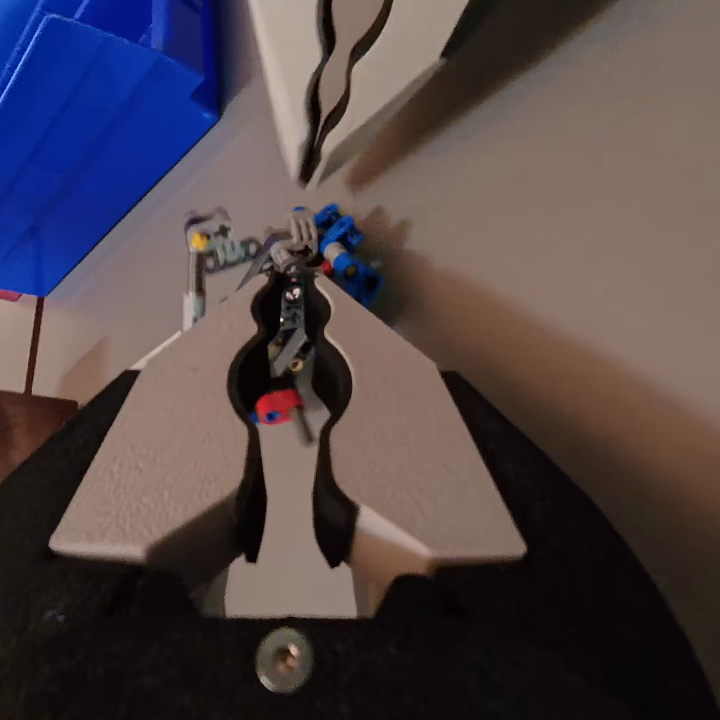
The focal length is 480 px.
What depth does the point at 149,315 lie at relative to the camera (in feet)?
0.920

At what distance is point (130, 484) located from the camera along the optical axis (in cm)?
7.0

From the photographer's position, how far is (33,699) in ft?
0.147

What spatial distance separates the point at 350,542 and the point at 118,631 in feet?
0.109

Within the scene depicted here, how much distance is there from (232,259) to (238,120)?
6.26 inches

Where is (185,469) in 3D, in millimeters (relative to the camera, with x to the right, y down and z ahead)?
(-28, 17, 74)

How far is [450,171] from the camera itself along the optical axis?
0.562 ft

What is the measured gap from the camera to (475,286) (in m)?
0.157

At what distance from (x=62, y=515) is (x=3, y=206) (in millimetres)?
325

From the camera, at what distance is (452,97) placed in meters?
0.176

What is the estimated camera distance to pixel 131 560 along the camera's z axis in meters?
0.061

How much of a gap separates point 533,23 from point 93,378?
311 millimetres

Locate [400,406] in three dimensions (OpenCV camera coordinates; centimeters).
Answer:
(0.7, 0.8, 9.1)

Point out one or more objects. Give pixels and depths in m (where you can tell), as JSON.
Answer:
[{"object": "grey table", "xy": [614, 192], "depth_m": 0.139}, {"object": "beige table", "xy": [645, 316], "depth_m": 0.129}, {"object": "brick-built assembly", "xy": [290, 316]}]

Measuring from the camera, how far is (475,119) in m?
0.169
